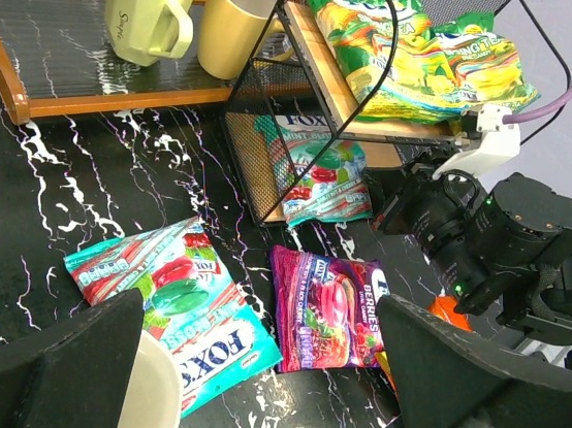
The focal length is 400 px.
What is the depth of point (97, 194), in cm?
38.7
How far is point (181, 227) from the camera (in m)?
0.387
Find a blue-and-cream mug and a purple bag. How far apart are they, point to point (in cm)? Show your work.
Blue-and-cream mug: at (143, 412), depth: about 22.5 cm
Purple bag: at (328, 322), depth: about 41.8 cm
Offset in the image plane: about 13.4 cm
Depth offset = 41.8 - 22.5 = 19.3 cm
Straight-line distance = sqrt(offset in the image plane^2 + depth offset^2) = sqrt(13.4^2 + 19.3^2) = 23.5 cm
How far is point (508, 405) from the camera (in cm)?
7.3
